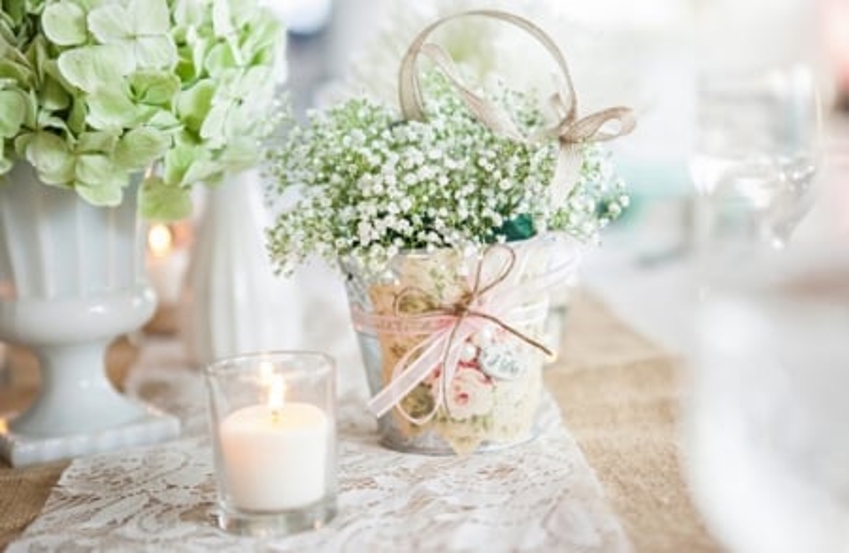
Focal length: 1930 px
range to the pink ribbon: 39 inches.
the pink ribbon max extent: 5 inches.
